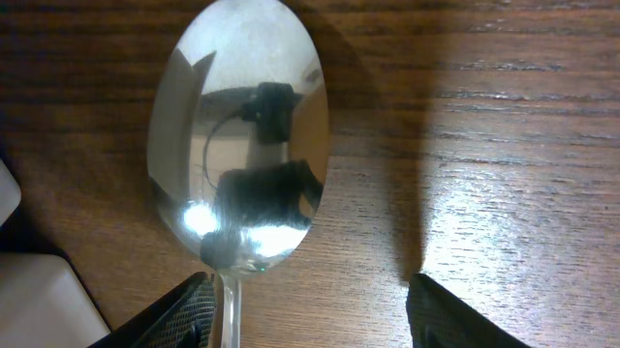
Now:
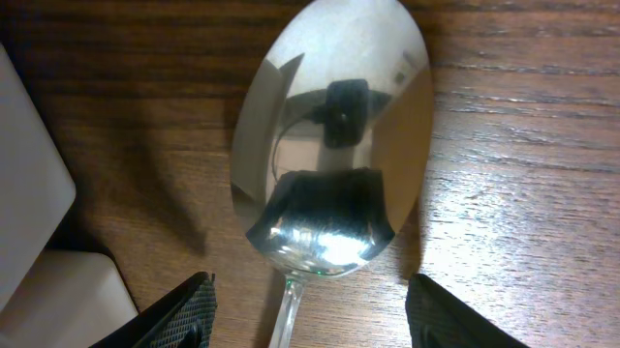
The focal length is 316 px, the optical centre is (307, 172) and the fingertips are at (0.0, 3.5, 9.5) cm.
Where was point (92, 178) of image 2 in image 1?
[37, 181]
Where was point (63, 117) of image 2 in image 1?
[0, 123]
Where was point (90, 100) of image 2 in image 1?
[23, 106]
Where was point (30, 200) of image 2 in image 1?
out of view
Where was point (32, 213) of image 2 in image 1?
out of view
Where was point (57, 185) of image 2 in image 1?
[3, 187]
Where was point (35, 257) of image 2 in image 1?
out of view
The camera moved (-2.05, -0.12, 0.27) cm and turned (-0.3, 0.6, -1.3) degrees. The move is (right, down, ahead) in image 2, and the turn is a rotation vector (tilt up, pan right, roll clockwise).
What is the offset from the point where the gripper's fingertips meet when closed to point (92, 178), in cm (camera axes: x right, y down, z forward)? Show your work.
Match in image 1: (37, 181)
Lens distortion: small
Without the rotation = (37, 181) rotated by (0.3, -0.6, 1.3) degrees = (31, 173)
Shift in x = 31 - 92 = -61 px
Pixels from centre = 31 - 307 = -276 px
Depth = (focal length · move right - pixels from centre · move ahead) / shift = (316 · (-2.05) - (-276) · 0.27) / (-61) = (-647.8 - (-74.52)) / (-61) = -573.28 / (-61) = 9.4 cm
Right of the camera = (x - centre x) · depth / focal length = (92 - 307) · 9.4 / 316 = -6.4 cm
Down from the camera = (y - centre y) · depth / focal length = (178 - 172) · 9.4 / 316 = 0.2 cm
Offset = (right, down, depth) - fingertips = (-6.4, 0.2, 9.4) - (0.0, 3.5, 9.5) = (-6.4, -3.3, -0.1) cm
Between the fingers? no
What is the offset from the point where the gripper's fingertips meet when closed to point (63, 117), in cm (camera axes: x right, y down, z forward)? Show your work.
Match in image 1: (0, 123)
Lens distortion: small
Without the rotation = (0, 123) rotated by (0.3, -0.6, 1.3) degrees = (-6, 114)
Shift in x = -6 - 63 = -69 px
Pixels from centre = -6 - 307 = -313 px
Depth = (focal length · move right - pixels from centre · move ahead) / shift = (316 · (-2.05) - (-313) · 0.27) / (-69) = (-647.8 - (-84.51)) / (-69) = -563.29 / (-69) = 8.2 cm
Right of the camera = (x - centre x) · depth / focal length = (63 - 307) · 8.2 / 316 = -6.3 cm
Down from the camera = (y - centre y) · depth / focal length = (117 - 172) · 8.2 / 316 = -1.4 cm
Offset = (right, down, depth) - fingertips = (-6.3, -1.4, 8.2) - (0.0, 3.5, 9.5) = (-6.3, -4.9, -1.3) cm
Between the fingers? no
